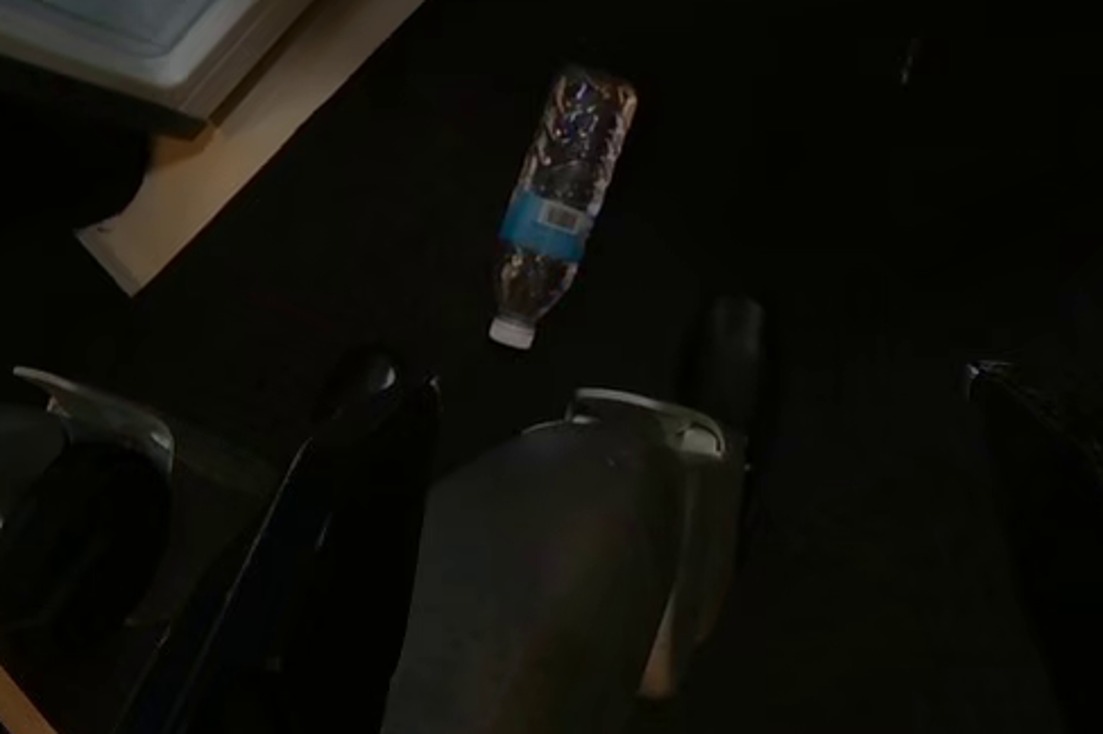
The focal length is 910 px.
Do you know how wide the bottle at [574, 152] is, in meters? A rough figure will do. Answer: 0.06
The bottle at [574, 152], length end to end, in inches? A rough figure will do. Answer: 8
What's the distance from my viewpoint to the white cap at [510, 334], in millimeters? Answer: 647
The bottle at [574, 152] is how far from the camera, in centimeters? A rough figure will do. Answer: 64
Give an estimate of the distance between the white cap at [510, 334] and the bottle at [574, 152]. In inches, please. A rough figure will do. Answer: 5
